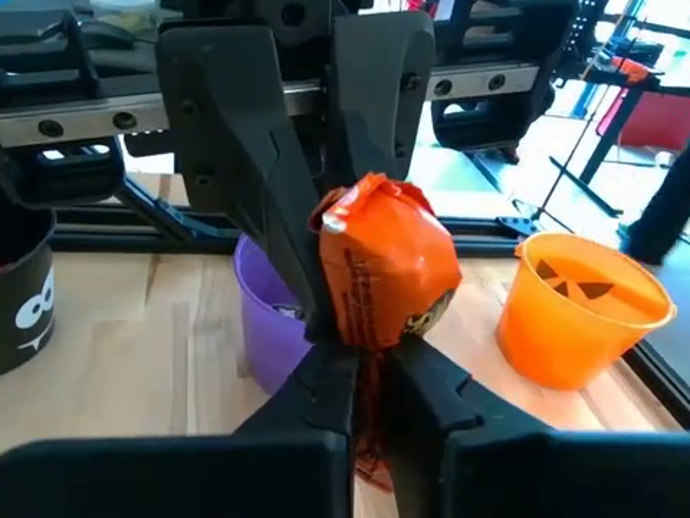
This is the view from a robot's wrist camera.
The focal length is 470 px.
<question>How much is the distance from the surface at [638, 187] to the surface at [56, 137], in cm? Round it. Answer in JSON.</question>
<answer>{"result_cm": 403}</answer>
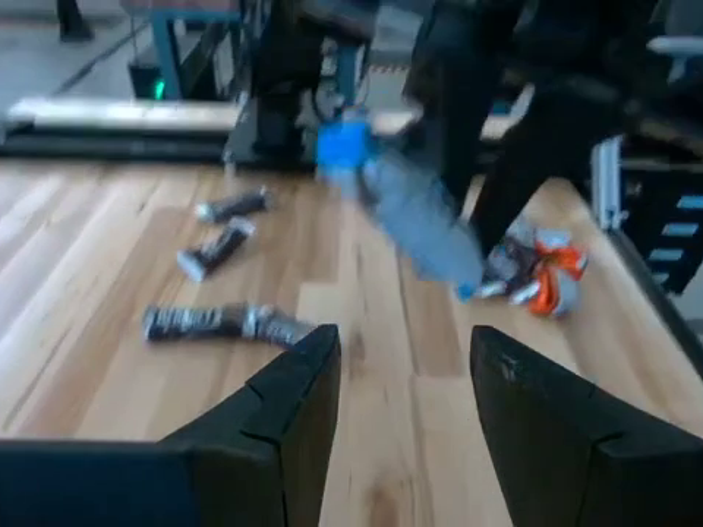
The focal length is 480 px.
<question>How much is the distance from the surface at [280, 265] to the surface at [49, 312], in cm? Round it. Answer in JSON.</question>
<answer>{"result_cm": 19}</answer>
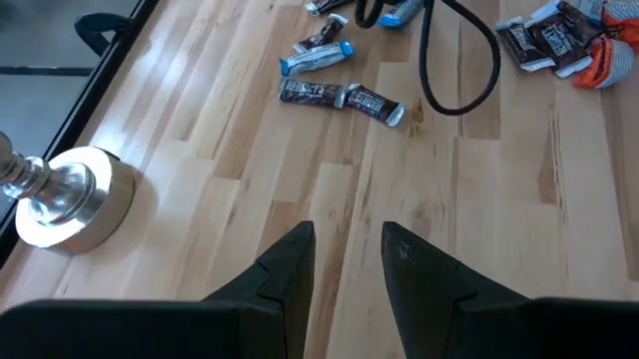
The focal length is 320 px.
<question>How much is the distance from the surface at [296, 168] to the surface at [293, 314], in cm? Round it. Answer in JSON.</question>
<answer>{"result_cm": 29}</answer>
